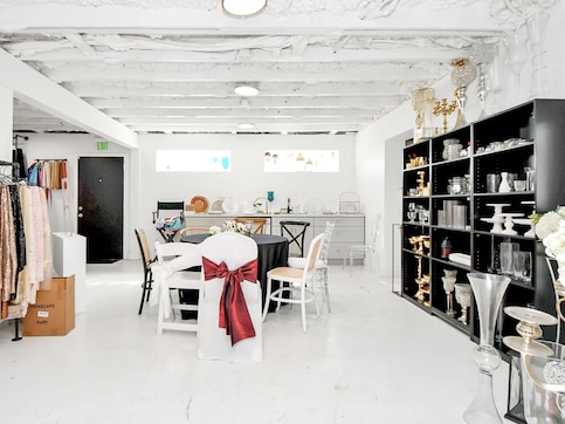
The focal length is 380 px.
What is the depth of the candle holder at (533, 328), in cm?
140.6
